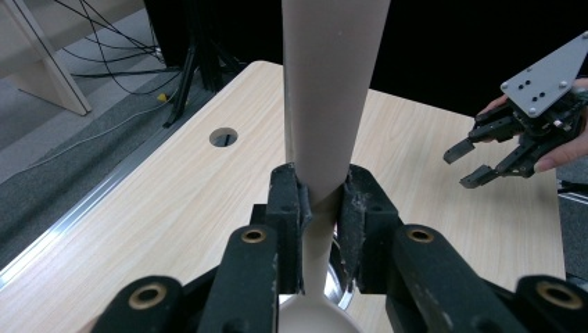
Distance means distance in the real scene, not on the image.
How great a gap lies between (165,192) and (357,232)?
0.419 m

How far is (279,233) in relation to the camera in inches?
3.06

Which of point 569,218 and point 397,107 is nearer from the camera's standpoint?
point 397,107

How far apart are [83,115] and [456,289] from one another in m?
1.832

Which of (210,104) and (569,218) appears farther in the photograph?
(569,218)

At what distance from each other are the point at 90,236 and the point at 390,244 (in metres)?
0.442

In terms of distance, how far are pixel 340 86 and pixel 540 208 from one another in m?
0.516

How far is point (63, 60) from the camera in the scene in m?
1.806

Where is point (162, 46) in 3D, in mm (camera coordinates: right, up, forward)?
(-711, 652, 1623)

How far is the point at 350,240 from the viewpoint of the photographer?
8.8 cm

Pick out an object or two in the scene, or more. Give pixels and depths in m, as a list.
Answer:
- bowl (346, 299): 0.344 m

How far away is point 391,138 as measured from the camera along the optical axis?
529mm

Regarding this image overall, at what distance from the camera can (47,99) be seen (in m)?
1.560

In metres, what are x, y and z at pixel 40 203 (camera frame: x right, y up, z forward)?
(-0.993, -0.143, 1.170)

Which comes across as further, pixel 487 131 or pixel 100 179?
pixel 100 179

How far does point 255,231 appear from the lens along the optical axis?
0.239ft

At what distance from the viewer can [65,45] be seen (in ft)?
4.360

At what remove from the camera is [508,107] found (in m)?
0.373
